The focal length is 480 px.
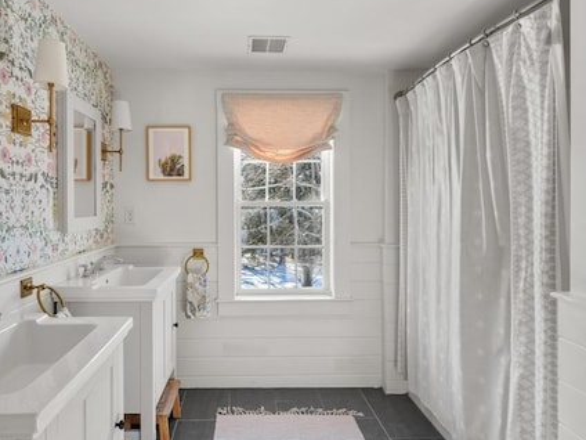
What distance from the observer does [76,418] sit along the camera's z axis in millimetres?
1236

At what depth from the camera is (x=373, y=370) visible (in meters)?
3.60

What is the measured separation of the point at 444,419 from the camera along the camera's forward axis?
2784mm

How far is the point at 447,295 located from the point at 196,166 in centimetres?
188

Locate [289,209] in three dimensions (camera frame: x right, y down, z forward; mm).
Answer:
(-33, -80, 3634)

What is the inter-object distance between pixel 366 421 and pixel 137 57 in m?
2.74

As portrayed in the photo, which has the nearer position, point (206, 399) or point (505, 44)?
point (505, 44)

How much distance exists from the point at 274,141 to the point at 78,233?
1.47 m

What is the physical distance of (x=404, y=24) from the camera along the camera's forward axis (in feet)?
8.60

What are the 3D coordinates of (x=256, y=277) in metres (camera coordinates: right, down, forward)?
(-0.28, 0.43, 3.63)

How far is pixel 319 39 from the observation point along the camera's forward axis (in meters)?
2.81

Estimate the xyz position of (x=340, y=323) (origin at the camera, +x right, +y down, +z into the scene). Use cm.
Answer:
(34, 75, 357)

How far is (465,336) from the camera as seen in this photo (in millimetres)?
2490

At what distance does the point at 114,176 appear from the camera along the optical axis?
11.1 feet

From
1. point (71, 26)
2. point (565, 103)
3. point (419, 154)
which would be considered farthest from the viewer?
point (419, 154)

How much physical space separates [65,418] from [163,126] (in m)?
2.55

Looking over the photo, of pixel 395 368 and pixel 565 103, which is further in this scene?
pixel 395 368

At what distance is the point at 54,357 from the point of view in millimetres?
1634

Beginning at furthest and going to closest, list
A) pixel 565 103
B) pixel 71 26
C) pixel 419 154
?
pixel 419 154
pixel 71 26
pixel 565 103

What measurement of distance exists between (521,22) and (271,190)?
81.4 inches

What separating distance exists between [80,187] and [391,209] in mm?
2117

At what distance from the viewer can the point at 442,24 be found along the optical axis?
263 centimetres

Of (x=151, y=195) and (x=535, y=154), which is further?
(x=151, y=195)
